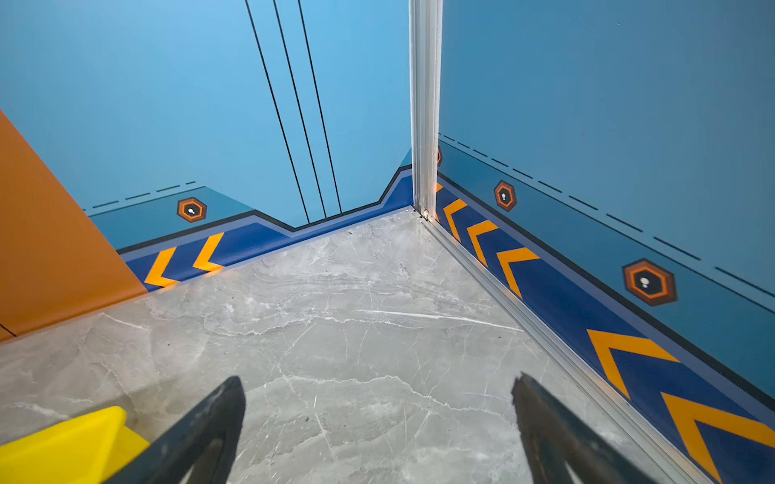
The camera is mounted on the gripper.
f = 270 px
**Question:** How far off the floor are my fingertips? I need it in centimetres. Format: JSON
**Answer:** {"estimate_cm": 22.8}

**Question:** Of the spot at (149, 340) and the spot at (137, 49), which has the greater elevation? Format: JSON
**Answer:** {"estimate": "spot at (137, 49)"}

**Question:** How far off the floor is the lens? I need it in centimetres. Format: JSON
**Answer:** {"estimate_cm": 32.6}

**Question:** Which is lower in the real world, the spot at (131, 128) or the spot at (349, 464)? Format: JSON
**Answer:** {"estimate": "spot at (349, 464)"}

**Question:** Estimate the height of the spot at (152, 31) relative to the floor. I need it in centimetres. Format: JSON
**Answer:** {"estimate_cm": 34.2}

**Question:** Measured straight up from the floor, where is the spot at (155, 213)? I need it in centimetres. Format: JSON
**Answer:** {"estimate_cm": 11.8}

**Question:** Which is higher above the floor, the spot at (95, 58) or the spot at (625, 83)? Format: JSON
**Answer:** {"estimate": "spot at (95, 58)"}

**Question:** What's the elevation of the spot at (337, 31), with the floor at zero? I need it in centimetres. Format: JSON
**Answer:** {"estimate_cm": 31.5}

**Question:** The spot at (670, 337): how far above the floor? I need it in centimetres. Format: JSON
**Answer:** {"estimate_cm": 6.3}

